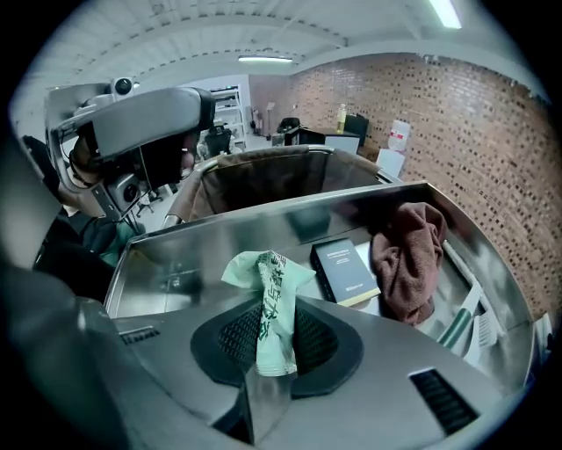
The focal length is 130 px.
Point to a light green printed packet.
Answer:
(269, 304)

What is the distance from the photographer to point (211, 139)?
9.020ft

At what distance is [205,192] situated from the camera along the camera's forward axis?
1.207 ft

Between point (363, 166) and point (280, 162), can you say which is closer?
point (363, 166)

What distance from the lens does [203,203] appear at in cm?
32.3

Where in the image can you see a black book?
[345, 271]

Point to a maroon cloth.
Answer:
(408, 259)

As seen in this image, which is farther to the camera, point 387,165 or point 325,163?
point 387,165

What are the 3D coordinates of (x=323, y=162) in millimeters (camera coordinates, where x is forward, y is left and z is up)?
(445, -173, 238)

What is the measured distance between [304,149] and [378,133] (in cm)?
338.9

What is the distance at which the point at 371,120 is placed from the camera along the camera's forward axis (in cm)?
217.2

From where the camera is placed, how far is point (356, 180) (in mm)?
350

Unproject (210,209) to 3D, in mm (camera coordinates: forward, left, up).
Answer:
(405, 217, 56)

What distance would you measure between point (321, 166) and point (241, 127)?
5.339 m

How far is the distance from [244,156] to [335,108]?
4.463 meters

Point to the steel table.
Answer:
(168, 264)

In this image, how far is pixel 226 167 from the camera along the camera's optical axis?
0.381 m

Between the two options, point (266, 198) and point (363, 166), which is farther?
point (266, 198)

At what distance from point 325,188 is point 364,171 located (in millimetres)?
205

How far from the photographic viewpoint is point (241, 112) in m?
3.802

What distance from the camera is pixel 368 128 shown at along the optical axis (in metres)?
2.353
